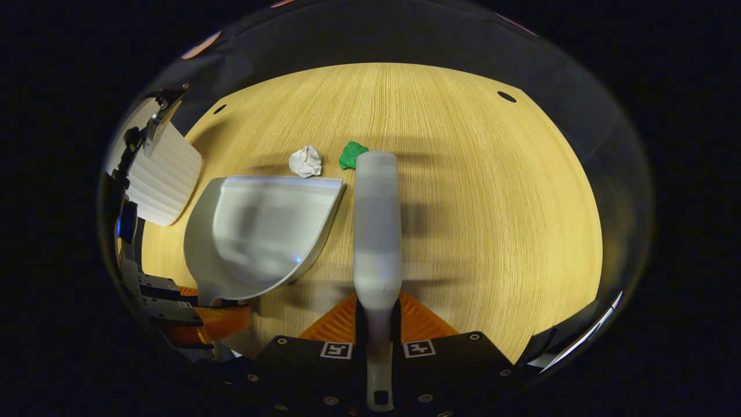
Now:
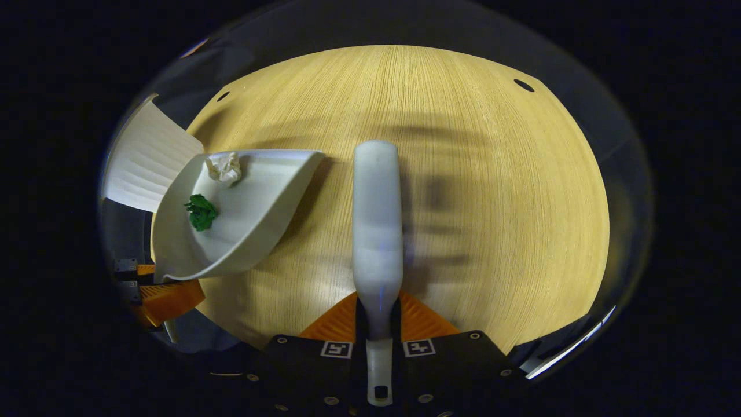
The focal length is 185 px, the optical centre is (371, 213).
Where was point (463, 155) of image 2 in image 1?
[460, 163]
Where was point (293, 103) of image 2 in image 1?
[296, 117]
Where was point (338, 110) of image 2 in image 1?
[346, 124]
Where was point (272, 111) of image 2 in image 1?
[275, 124]
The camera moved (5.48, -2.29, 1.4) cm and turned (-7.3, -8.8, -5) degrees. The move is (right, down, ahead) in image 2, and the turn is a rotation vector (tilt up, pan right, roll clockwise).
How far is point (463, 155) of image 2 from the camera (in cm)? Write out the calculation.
Match in image 1: (460, 163)
Lens distortion: too large to triangulate
Depth by eye ≈ 17.0 cm
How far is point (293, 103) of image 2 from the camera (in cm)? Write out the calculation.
Match in image 1: (296, 117)
Lens distortion: too large to triangulate
Depth by eye ≈ 22.4 cm
